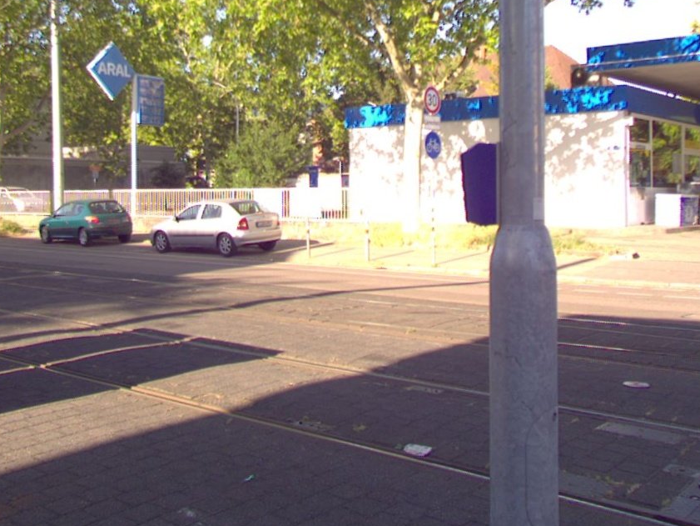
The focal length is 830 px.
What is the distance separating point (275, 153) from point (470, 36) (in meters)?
11.7

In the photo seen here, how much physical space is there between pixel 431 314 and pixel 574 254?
10011mm

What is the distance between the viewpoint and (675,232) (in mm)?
22634

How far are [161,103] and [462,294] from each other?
22.6m

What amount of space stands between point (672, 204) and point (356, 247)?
9.22 meters

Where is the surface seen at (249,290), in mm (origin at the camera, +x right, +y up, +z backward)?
(-1431, -373, -11790)

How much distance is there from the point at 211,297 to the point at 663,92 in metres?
21.5

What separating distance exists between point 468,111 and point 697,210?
7182 mm

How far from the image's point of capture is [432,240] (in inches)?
825

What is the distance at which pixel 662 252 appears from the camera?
61.5 ft

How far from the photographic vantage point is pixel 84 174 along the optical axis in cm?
5186

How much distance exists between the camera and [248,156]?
32.8 metres

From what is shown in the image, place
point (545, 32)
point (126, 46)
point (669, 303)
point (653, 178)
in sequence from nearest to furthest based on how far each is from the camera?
point (545, 32) < point (669, 303) < point (653, 178) < point (126, 46)

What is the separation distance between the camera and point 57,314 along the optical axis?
9475mm

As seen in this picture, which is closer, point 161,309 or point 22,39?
point 161,309

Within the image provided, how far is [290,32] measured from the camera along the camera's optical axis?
2208 centimetres

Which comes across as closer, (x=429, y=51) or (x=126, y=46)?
(x=429, y=51)

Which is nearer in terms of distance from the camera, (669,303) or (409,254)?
(669,303)

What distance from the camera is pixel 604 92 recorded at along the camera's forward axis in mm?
23095

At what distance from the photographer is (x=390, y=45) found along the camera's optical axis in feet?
68.4

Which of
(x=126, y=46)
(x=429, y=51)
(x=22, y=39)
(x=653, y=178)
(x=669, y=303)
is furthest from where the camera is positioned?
(x=126, y=46)

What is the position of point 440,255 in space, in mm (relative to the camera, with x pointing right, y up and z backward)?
(2103, 203, -19780)

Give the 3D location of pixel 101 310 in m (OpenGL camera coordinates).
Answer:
(-2.92, -0.54, -9.65)
